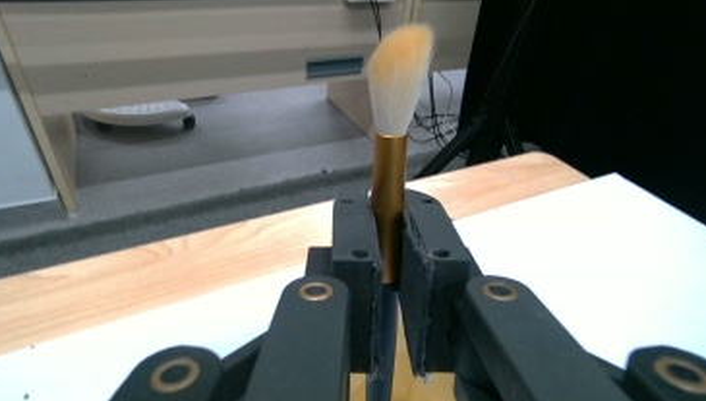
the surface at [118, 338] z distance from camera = 27.5 cm
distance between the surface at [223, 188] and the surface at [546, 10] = 112.3 cm
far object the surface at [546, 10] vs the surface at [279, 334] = the surface at [546, 10]
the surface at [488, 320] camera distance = 6.3 cm
